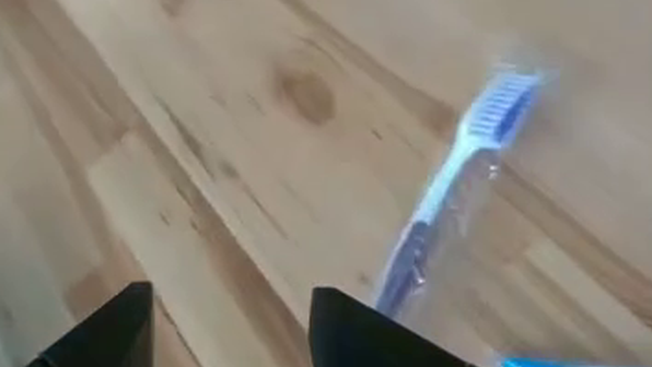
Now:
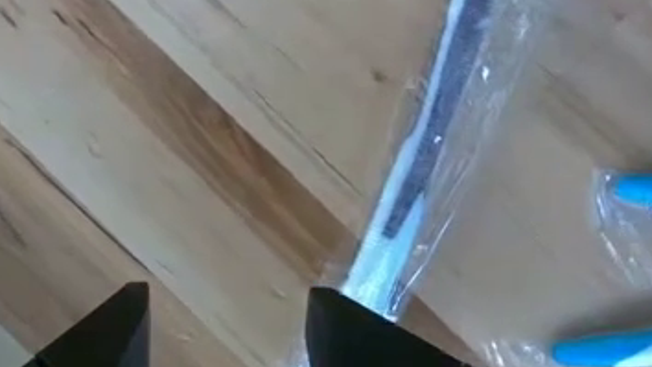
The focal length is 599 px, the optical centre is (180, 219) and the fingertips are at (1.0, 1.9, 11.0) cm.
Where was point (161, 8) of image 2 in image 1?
[247, 226]
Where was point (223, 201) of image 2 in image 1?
[261, 339]
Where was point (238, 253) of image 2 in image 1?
out of view
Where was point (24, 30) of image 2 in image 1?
[172, 228]
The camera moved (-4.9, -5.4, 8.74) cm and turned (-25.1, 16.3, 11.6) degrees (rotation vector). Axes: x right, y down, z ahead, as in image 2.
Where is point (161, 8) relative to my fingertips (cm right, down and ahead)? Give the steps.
Match in image 1: (247, 226)
Lens distortion: small
Without the rotation = (247, 226) rotated by (25.1, -16.3, -11.6) degrees = (42, -52)
Shift in x = 42 - 161 = -119 px
Pixels from centre = 42 - 180 = -138 px
Depth = (focal length · move right - pixels from centre · move ahead) / shift = (599 · (-4.9) - (-138) · 8.74) / (-119) = (-2935.1 - (-1206.12)) / (-119) = -1728.98 / (-119) = 14.5 cm
Right of the camera = (x - centre x) · depth / focal length = (161 - 180) · 14.5 / 599 = -0.5 cm
Down from the camera = (y - centre y) · depth / focal length = (8 - 219) · 14.5 / 599 = -5.1 cm
Offset = (right, down, depth) - fingertips = (-0.5, -5.1, 14.5) - (1.0, 1.9, 11.0) = (-1.5, -7.0, 3.5) cm
Is that point where the fingertips would close? no
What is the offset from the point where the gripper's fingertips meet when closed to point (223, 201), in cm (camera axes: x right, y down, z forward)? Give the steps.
Match in image 1: (261, 339)
Lens distortion: small
Without the rotation = (261, 339) rotated by (25.1, -16.3, -11.6) degrees = (83, 71)
Shift in x = 83 - 223 = -140 px
Pixels from centre = 83 - 180 = -97 px
Depth = (focal length · move right - pixels from centre · move ahead) / shift = (599 · (-4.9) - (-97) · 8.74) / (-140) = (-2935.1 - (-847.78)) / (-140) = -2087.32 / (-140) = 14.9 cm
Right of the camera = (x - centre x) · depth / focal length = (223 - 180) · 14.9 / 599 = 1.1 cm
Down from the camera = (y - centre y) · depth / focal length = (201 - 219) · 14.9 / 599 = -0.4 cm
Offset = (right, down, depth) - fingertips = (1.1, -0.4, 14.9) - (1.0, 1.9, 11.0) = (0.1, -2.3, 3.9) cm
Is that point where the fingertips would close? no
